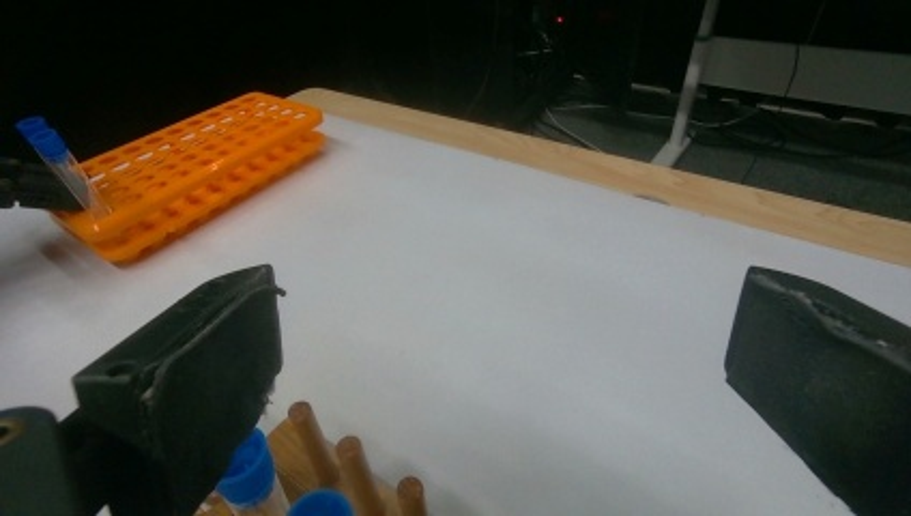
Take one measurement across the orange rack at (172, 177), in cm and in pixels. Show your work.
Actual size ≈ 24.1 cm
Edges: (71, 233), (301, 105)
Size in pixels = sqrt((301 - 71)^2 + (233 - 105)^2) = 263 px
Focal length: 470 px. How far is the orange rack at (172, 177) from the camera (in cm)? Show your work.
Depth = focal length * actual size / size in pixels = 470 * 24.1 / 263 = 43.1 cm
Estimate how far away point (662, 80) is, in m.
1.991
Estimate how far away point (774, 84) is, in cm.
142.5
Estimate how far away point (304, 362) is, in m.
0.302
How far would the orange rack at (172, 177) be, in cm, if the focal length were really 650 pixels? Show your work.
Depth = focal length * actual size / size in pixels = 650 * 24.1 / 263 = 59.6 cm
